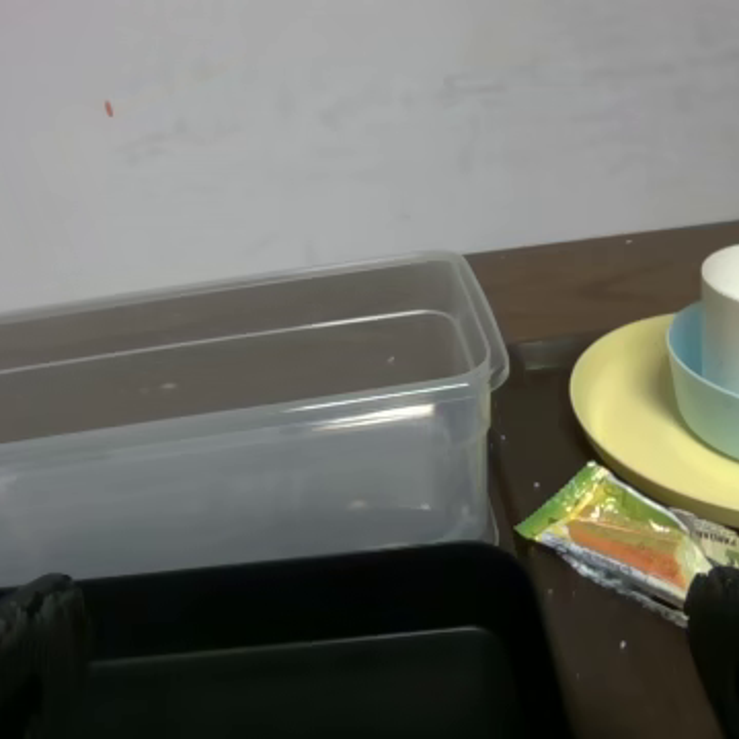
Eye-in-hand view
Horizontally, the wrapper seen at (647, 538) is offset from the gripper to the right.
The fingertips would draw level with the wrapper seen at (647, 538) after a forward move of 0.160 metres.
